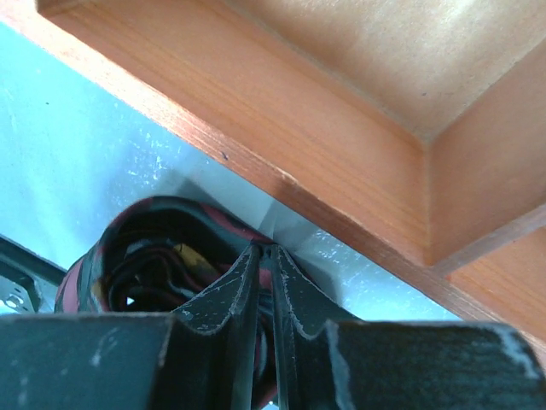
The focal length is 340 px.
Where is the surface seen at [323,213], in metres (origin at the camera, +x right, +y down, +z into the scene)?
(0.009, 0.001, 0.061)

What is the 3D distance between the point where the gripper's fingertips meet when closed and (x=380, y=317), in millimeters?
64

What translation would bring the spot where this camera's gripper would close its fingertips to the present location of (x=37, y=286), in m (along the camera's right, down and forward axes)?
(-0.203, 0.049, 0.141)

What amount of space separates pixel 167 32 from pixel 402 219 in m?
0.060

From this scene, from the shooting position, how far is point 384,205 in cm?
6.6

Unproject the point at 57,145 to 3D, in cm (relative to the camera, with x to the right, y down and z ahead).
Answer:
(-10.1, -2.9, 15.4)

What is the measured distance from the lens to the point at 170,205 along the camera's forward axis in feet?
0.462

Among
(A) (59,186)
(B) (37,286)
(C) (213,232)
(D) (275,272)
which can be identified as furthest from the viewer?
(B) (37,286)

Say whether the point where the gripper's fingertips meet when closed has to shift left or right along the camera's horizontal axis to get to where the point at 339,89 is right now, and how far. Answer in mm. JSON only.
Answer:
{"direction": "right", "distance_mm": 21}

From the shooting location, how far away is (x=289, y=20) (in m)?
0.084

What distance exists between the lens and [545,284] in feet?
0.254

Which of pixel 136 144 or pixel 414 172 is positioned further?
pixel 136 144

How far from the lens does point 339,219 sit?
6.0cm

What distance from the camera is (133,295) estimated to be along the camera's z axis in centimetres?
14.2

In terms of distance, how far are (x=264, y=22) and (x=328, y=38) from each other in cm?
1.7

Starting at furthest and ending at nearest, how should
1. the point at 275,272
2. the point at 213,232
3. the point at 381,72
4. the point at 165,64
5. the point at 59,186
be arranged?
the point at 59,186, the point at 213,232, the point at 275,272, the point at 381,72, the point at 165,64

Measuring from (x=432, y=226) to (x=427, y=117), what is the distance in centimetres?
3.5

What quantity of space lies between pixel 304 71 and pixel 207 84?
0.031 m

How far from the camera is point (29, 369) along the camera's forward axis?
30mm

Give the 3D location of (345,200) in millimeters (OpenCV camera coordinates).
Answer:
(13, -1, 62)

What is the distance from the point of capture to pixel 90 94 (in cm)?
12.7

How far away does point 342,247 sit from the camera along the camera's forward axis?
135 millimetres

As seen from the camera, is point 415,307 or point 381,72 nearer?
point 381,72

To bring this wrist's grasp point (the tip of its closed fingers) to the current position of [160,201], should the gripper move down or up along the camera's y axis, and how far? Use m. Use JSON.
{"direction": "up", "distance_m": 0.023}

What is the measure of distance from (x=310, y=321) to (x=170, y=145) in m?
0.090

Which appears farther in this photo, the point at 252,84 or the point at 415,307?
the point at 415,307

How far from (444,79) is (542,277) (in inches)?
2.07
